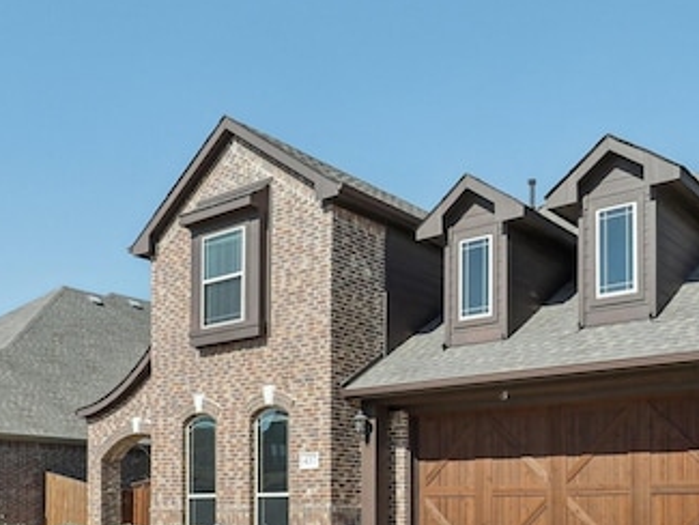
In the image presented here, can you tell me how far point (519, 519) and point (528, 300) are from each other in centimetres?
382

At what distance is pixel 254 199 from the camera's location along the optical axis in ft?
54.7

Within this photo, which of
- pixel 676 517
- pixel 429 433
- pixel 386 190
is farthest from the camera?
pixel 386 190

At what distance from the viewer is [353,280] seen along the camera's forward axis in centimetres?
1595

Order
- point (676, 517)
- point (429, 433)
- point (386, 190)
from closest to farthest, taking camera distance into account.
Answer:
point (676, 517) → point (429, 433) → point (386, 190)

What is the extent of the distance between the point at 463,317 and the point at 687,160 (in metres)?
4.42

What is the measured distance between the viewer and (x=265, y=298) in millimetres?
16496

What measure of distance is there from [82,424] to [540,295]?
17.2m

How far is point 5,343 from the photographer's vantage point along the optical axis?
1251 inches

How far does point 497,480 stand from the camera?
45.8ft

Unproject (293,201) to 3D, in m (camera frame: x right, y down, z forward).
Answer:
(-0.92, -1.03, 16.40)

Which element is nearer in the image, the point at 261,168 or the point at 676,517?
the point at 676,517

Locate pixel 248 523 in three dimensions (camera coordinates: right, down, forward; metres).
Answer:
(-1.68, 4.40, 16.04)

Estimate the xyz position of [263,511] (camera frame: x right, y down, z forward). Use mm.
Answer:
(-1429, 4184, 16031)

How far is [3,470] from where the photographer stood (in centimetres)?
2679

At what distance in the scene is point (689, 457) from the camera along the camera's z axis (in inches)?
467

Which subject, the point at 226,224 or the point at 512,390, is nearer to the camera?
the point at 512,390

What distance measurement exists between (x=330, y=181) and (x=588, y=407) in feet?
18.4

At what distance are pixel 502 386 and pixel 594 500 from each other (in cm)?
210

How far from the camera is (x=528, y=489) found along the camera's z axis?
13578 millimetres

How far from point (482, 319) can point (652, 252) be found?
3.14 metres

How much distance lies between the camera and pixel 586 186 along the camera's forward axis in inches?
560

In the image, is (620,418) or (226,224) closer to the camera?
(620,418)
